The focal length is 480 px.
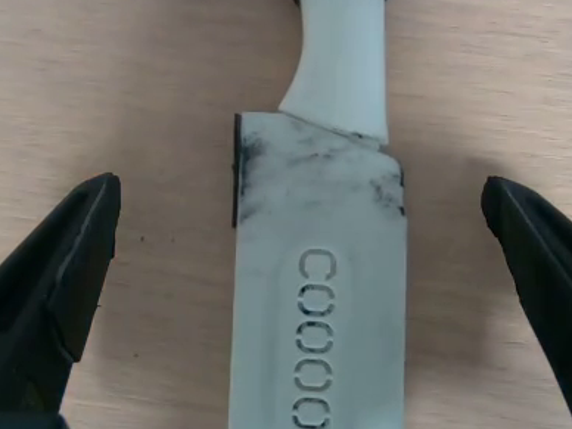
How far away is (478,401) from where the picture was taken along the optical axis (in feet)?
0.418

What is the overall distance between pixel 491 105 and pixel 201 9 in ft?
0.288

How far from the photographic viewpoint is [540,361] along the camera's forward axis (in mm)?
130

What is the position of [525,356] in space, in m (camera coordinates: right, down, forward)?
(0.063, 0.037, 0.130)

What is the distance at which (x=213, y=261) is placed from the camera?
5.03 inches

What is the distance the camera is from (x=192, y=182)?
130 mm

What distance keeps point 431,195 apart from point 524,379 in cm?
5.4

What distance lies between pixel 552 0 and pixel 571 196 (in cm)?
5.9

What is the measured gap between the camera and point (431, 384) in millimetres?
127

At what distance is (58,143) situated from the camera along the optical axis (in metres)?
0.130

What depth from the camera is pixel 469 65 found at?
14.0 cm

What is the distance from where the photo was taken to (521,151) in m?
0.137

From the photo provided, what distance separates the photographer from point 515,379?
5.07 inches

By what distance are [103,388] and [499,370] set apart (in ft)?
0.335

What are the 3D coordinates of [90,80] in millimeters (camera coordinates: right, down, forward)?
(-55, -38, 133)

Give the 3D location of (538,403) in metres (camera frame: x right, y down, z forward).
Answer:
(0.065, 0.049, 0.128)

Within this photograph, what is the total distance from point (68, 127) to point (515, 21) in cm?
13.2
